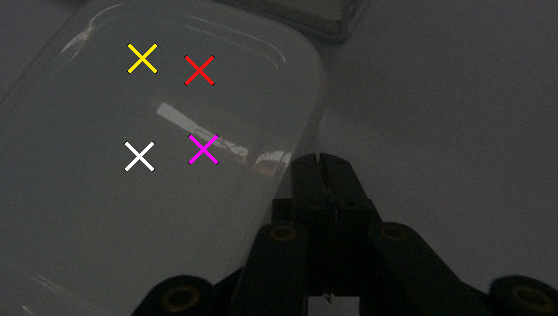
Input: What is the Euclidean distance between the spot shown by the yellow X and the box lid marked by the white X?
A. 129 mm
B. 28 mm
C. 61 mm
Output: C.
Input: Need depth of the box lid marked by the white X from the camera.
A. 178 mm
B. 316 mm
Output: A.
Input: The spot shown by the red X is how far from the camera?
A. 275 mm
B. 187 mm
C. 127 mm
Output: B.
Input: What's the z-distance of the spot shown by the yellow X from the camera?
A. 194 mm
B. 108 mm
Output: A.
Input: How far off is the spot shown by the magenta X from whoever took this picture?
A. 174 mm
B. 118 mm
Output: A.
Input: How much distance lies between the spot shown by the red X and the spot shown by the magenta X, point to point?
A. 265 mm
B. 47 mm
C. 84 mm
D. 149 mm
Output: B.
